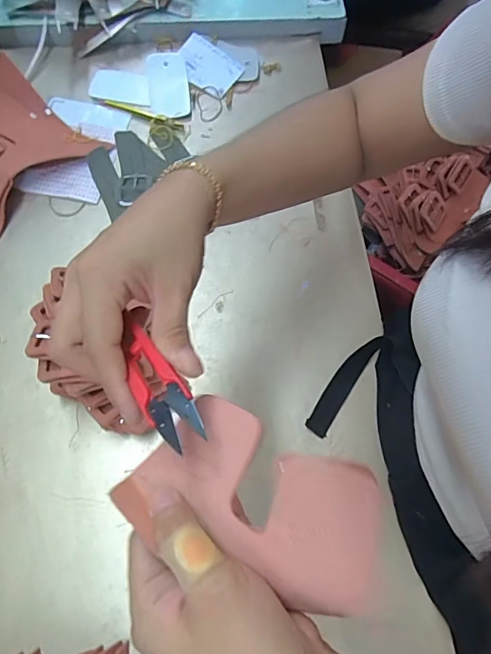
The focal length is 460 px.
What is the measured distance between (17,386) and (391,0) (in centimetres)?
95.4

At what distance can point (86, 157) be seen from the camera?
565 mm

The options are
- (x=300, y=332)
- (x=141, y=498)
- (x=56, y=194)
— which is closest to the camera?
(x=141, y=498)

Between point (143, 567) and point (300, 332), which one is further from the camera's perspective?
point (300, 332)

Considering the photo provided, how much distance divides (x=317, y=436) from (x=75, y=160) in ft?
1.42

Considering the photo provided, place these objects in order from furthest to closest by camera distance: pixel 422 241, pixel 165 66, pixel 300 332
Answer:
1. pixel 422 241
2. pixel 165 66
3. pixel 300 332

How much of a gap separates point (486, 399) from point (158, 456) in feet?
0.59

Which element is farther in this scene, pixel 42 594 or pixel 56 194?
pixel 56 194

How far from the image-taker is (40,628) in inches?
15.53

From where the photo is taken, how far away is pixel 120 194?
0.55 meters

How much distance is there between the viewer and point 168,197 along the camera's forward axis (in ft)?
0.88

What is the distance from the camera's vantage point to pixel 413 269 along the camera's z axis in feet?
2.36

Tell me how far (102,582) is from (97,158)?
18.38 inches

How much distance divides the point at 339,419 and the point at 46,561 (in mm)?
302

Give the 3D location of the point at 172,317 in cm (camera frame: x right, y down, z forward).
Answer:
(-3.8, -0.5, 24.3)

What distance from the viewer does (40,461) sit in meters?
0.45

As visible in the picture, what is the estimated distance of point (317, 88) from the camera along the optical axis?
0.65m

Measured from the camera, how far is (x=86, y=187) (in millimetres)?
557

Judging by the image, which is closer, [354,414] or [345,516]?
[345,516]

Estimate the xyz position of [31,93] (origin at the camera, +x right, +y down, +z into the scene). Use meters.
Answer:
(-0.270, -0.296, 0.583)

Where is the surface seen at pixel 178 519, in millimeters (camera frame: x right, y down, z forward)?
(-31, 89, 213)

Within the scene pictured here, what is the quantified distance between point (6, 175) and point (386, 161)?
41.9cm

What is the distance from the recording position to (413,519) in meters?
0.41
